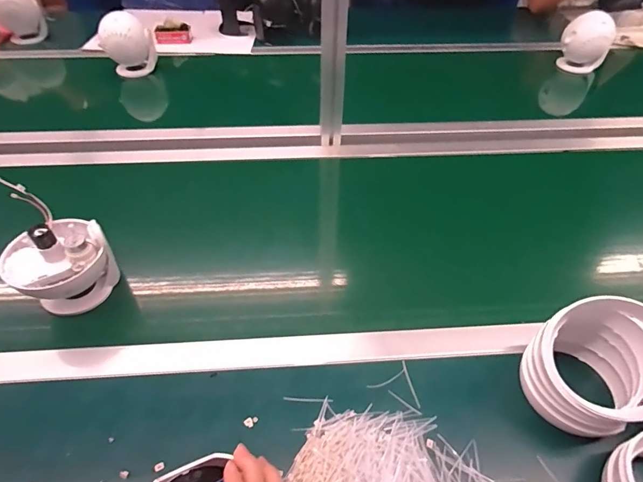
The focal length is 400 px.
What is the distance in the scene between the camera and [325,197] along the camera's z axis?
37.47 inches

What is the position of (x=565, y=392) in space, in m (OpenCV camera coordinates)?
(0.254, 0.158, 0.412)

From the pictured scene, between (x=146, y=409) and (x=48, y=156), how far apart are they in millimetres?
627

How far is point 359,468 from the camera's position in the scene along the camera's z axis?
0.398m

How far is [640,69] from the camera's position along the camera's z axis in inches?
59.32

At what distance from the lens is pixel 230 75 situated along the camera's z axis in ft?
4.607

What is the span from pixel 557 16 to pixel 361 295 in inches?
51.12

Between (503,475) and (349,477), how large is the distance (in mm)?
158

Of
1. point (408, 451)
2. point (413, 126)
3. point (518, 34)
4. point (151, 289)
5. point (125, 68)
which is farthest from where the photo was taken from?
point (518, 34)

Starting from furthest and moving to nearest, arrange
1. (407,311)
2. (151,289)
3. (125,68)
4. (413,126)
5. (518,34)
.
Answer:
(518,34) → (407,311) → (125,68) → (413,126) → (151,289)

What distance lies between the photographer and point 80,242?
501mm

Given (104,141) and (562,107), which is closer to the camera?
(104,141)

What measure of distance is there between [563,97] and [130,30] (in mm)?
1187

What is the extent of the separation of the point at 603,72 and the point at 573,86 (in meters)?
0.569

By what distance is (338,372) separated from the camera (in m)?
0.482

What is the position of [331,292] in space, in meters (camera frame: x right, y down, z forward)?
(0.028, 0.146, 1.122)

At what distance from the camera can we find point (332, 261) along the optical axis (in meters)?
1.073

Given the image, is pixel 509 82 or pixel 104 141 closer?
pixel 104 141

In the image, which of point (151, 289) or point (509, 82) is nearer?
point (151, 289)

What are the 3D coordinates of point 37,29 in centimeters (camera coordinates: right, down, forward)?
(-88.4, -65.8, 129.1)

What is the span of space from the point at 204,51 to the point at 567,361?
1.286m

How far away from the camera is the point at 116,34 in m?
1.023

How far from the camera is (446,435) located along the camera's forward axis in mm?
429
